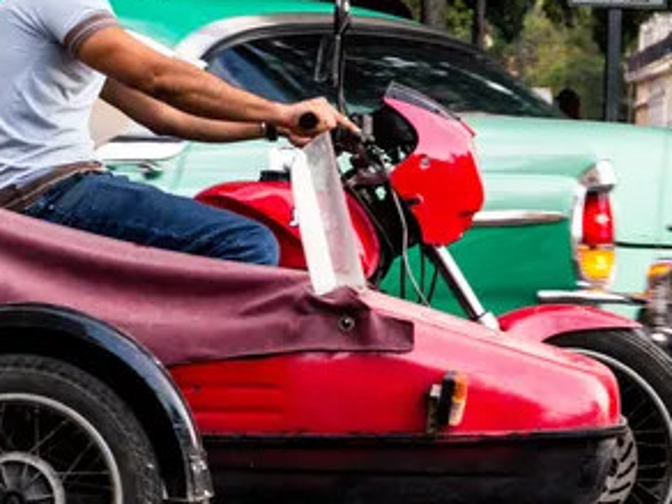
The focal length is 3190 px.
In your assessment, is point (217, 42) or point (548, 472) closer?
point (548, 472)

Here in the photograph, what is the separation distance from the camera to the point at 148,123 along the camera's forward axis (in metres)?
7.68

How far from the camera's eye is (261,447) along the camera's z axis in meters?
6.96

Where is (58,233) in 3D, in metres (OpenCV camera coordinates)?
(-0.61, -0.04, 6.97)

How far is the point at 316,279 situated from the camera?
6.92 meters

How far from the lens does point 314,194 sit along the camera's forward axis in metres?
6.96

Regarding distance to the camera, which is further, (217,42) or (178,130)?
(217,42)

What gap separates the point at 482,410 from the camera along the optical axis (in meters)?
7.00

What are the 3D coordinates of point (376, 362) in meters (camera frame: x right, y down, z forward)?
(0.09, 0.24, 6.93)

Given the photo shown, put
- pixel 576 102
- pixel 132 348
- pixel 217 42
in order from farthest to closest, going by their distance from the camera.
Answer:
1. pixel 576 102
2. pixel 217 42
3. pixel 132 348

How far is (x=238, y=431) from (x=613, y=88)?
12827 mm

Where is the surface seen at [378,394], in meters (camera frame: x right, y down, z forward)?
(0.09, 0.31, 6.94)

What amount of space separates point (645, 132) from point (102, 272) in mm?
3440

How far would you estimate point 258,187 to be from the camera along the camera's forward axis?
754 cm

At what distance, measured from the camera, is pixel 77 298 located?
6.91 metres

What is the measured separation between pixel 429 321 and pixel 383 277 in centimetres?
54

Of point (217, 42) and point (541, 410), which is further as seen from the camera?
point (217, 42)

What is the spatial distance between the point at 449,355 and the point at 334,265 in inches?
12.6

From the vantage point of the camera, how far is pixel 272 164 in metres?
9.53

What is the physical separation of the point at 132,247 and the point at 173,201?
25cm

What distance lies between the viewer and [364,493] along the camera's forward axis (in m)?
7.00

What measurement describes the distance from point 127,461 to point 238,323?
42 centimetres

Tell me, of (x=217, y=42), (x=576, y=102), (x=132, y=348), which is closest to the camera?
(x=132, y=348)
